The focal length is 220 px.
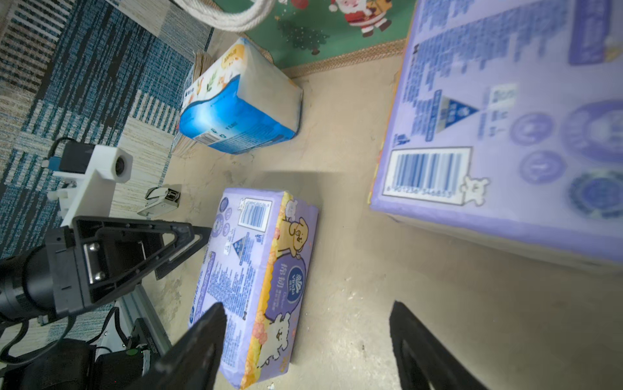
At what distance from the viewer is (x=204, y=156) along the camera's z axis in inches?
16.95

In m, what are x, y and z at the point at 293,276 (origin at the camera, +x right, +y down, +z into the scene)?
(-0.012, 0.065, 0.183)

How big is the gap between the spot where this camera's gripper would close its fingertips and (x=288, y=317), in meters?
0.097

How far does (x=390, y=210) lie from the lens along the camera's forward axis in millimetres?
118

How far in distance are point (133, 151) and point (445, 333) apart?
2.355 ft

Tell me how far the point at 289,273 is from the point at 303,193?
84 millimetres

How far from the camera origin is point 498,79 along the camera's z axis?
9.4 centimetres

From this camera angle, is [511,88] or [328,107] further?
[328,107]

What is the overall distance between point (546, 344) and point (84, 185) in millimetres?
356

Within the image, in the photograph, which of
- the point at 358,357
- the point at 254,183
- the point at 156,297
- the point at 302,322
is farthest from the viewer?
the point at 156,297

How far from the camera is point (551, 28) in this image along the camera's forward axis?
8.6cm

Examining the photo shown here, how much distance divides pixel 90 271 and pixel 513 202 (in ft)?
0.859

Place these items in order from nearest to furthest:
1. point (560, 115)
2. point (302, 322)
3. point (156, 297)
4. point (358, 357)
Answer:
point (560, 115), point (358, 357), point (302, 322), point (156, 297)

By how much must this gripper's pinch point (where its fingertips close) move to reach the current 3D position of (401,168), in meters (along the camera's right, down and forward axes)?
(0.048, -0.063, 0.020)

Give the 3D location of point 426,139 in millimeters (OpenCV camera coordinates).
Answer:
(59, -25, 109)

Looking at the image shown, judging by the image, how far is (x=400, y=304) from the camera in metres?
0.091

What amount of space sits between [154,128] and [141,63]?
0.149 meters

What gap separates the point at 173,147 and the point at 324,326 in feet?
1.628

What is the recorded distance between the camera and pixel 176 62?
617 mm

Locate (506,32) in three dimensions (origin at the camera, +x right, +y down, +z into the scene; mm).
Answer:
(88, -66, 96)

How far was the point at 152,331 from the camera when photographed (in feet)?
1.256

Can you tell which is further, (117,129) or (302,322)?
(117,129)

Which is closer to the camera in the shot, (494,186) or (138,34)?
(494,186)

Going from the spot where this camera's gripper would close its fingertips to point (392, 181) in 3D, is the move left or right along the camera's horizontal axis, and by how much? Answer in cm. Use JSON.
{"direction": "right", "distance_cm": 4.5}

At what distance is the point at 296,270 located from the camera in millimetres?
187

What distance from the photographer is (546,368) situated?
0.345 feet

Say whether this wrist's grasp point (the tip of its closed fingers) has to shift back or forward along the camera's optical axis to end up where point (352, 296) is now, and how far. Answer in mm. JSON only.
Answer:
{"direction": "forward", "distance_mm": 79}
